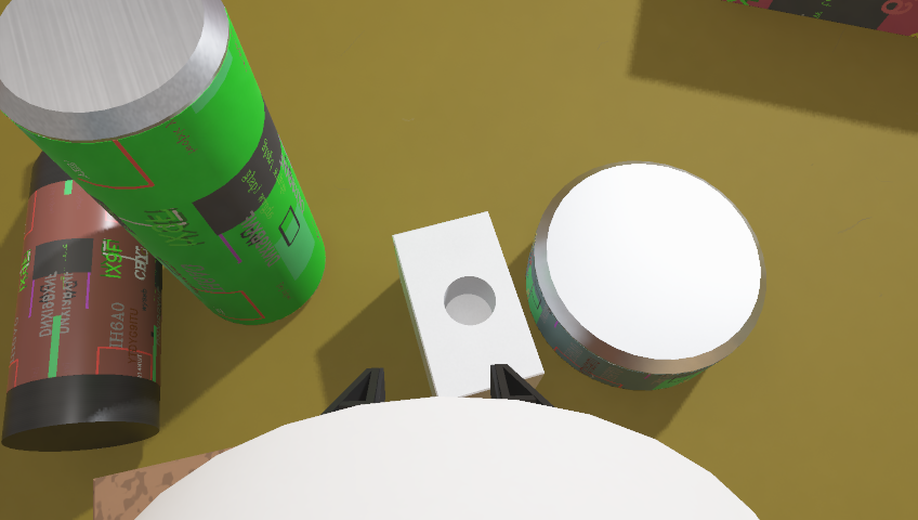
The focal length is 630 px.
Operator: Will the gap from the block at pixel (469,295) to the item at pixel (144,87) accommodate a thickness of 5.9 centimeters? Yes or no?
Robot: No.
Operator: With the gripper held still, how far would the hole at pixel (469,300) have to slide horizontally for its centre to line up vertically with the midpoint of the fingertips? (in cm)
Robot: 4.2
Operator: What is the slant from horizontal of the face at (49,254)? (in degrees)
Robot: 10
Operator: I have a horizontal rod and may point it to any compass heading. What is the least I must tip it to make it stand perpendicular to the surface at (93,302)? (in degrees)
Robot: 61
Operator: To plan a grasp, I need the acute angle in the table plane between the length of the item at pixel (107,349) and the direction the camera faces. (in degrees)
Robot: 12
